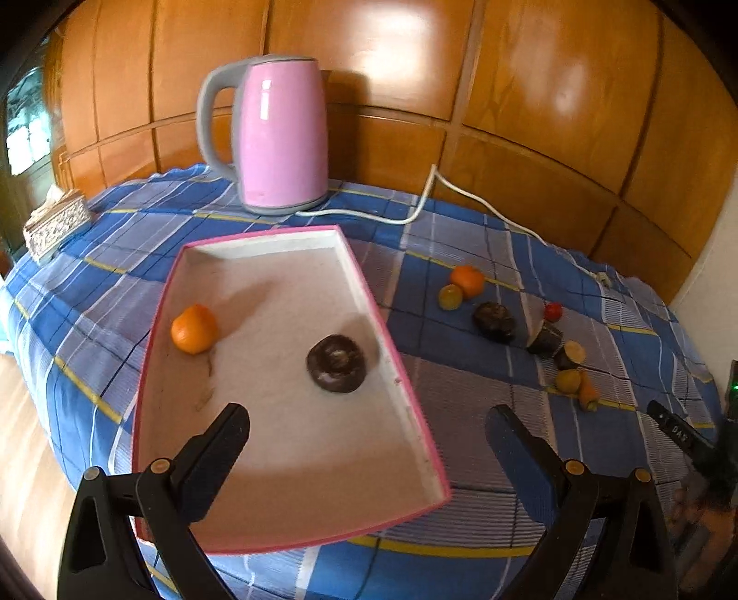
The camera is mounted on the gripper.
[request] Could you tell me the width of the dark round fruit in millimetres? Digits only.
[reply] 41
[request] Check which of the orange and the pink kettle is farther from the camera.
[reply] pink kettle
